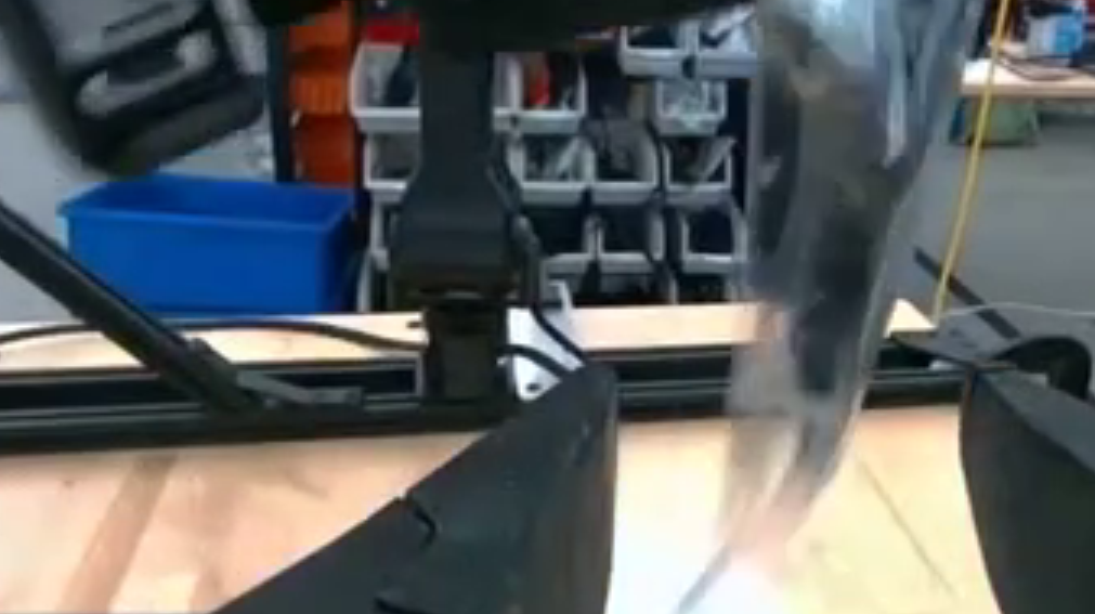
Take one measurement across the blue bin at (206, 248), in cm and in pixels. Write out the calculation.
Physical span ≈ 54.9 cm
Edges: (71, 237), (347, 254)
Span in pixels = √((347 − 71)² + (254 − 237)²) = 277 px
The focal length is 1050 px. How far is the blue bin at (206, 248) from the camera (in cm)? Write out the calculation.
Depth = focal length × physical span ÷ span in pixels = 1050 × 54.9 ÷ 277 = 208.1 cm
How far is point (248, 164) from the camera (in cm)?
281.8
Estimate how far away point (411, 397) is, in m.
0.69
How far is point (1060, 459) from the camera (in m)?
0.08
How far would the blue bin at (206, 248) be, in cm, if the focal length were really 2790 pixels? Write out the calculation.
Depth = focal length × physical span ÷ span in pixels = 2790 × 54.9 ÷ 277 = 553.0 cm
